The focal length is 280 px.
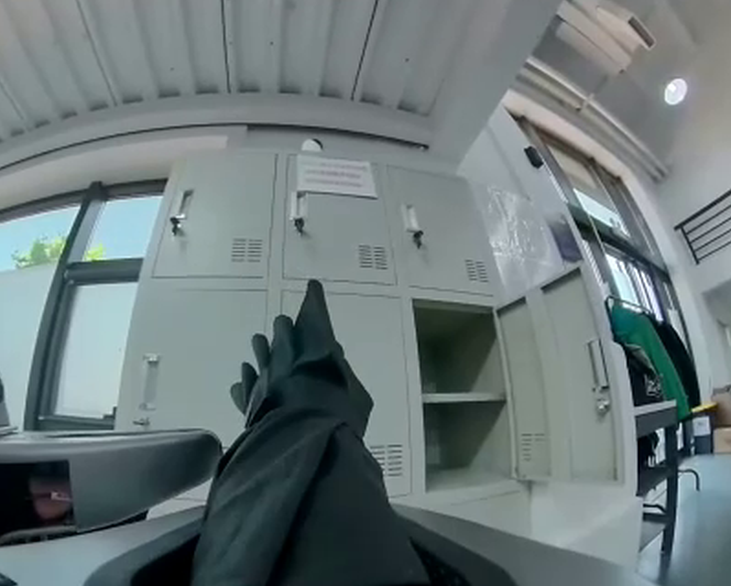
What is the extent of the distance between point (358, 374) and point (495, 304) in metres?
0.420

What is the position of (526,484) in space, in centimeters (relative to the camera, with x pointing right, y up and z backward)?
(39.9, -41.2, -52.1)

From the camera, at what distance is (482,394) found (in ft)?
2.126

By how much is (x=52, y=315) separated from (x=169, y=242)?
113.4 centimetres

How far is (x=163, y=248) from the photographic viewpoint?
0.527m

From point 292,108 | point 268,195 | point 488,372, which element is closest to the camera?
point 268,195

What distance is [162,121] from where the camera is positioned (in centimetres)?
125.9

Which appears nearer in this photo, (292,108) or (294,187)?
(294,187)

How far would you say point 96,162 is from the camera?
1.185 metres

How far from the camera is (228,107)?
136.1 cm

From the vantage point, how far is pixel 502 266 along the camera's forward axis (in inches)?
31.56

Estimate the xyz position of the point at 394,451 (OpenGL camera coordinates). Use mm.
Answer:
(66, -294, -472)

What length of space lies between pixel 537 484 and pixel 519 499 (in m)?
0.057

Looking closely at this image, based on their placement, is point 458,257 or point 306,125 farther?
point 306,125

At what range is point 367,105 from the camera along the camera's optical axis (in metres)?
1.680

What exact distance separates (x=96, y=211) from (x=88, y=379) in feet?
3.582

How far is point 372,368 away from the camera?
53.6 cm

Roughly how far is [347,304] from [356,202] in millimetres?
301

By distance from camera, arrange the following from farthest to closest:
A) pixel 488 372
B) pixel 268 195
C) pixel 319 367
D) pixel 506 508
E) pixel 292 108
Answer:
1. pixel 292 108
2. pixel 488 372
3. pixel 268 195
4. pixel 506 508
5. pixel 319 367

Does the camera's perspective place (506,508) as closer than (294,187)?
Yes

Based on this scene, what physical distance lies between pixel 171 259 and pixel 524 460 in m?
0.907

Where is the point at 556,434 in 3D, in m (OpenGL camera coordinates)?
(0.400, -0.259, -0.477)

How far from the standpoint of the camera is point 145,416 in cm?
36.1
